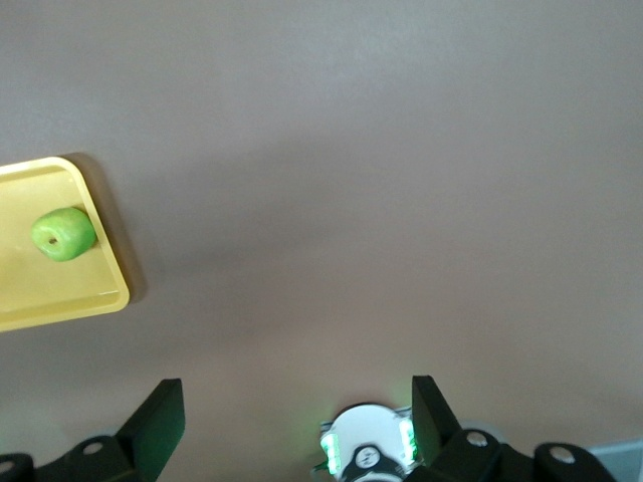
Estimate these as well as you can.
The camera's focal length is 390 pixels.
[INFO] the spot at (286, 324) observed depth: 70.2 cm
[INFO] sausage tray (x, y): no sausage tray visible
